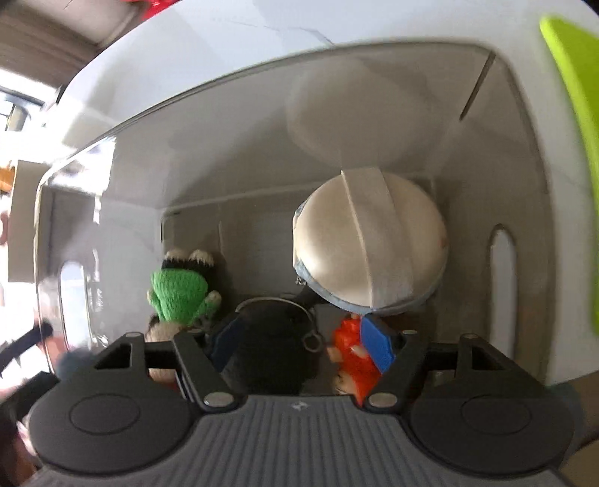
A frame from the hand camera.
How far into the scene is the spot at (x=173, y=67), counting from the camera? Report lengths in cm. 33.8 centimeters
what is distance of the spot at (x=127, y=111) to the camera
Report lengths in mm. 366 millimeters
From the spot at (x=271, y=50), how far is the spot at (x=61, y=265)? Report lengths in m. 0.540 meters
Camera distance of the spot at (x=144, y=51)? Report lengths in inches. 14.3 inches
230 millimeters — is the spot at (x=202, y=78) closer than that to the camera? No
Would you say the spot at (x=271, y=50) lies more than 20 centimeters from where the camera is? Yes
